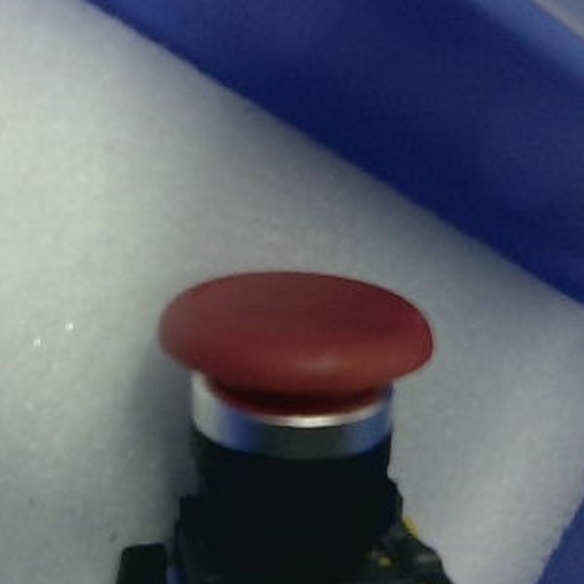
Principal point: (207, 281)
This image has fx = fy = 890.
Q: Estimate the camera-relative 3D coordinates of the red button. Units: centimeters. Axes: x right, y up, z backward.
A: (1.0, -0.8, -12.1)
